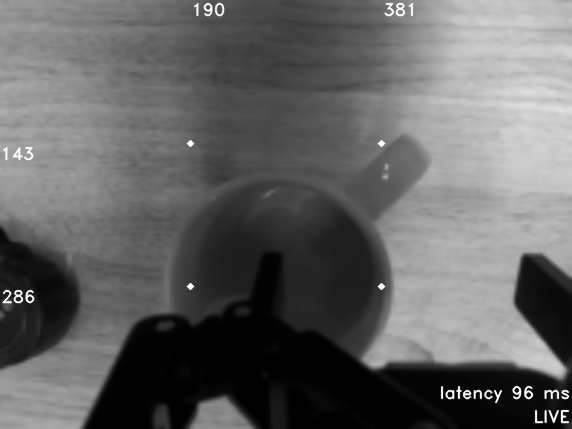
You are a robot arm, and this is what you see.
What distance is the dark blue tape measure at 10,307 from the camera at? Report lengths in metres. 0.252 m
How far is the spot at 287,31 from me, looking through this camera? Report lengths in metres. 0.245 m
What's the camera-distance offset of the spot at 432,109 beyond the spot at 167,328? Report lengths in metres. 0.127 m
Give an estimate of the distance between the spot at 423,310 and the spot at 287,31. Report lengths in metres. 0.176 m
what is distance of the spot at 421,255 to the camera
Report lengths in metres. 0.245 m
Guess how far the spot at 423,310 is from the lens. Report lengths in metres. 0.249 m
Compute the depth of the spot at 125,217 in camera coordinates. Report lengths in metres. 0.272 m
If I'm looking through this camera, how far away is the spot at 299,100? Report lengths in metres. 0.248 m
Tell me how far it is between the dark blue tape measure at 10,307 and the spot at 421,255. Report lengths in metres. 0.229 m
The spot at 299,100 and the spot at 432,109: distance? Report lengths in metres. 0.074 m
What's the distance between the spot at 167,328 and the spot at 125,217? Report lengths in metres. 0.179 m
